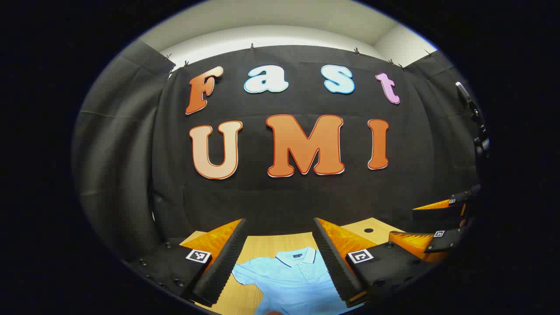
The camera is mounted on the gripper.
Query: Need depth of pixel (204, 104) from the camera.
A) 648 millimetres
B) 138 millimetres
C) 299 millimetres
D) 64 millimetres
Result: A) 648 millimetres
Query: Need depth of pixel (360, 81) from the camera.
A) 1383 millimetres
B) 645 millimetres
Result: B) 645 millimetres
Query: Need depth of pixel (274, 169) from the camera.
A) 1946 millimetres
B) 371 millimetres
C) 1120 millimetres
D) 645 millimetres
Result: D) 645 millimetres
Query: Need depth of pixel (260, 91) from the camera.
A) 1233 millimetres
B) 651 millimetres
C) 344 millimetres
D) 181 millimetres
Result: B) 651 millimetres
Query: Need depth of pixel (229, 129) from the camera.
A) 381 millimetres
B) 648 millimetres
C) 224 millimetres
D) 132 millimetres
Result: B) 648 millimetres
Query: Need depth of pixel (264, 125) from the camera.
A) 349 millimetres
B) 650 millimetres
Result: B) 650 millimetres
